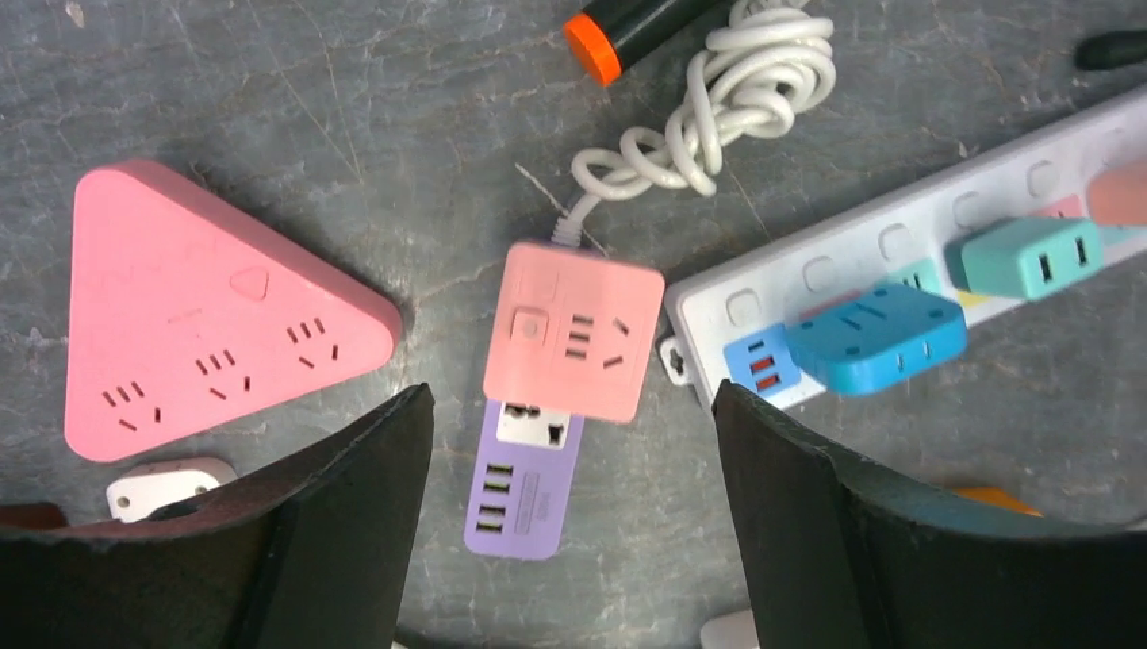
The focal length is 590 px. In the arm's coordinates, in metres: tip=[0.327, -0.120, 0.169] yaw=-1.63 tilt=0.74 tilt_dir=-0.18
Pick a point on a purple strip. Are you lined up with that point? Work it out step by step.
Purple strip: at (521, 495)
Spot straight below the gripper: (555, 350)
Gap right in the picture: about -0.013 m
Gap up in the picture: about -0.085 m
Picture right, in the arm's axes = (cos(yaw), sin(yaw)) = (cos(-1.63), sin(-1.63)) = (-0.059, -0.998)
Picture up, in the arm's axes = (-sin(yaw), cos(yaw)) = (0.998, -0.059)
Move = gap right * picture right + gap up * picture up = -0.013 * (-0.059, -0.998) + (-0.085) * (0.998, -0.059) = (-0.084, 0.018) m
Goal = tip + move = (0.327, -0.120) + (-0.084, 0.018) = (0.243, -0.102) m
Distance to move = sqrt((-0.084)^2 + 0.018^2) = 0.086 m
Lined up (within 0.02 m)? 0.086 >= 0.02, so no
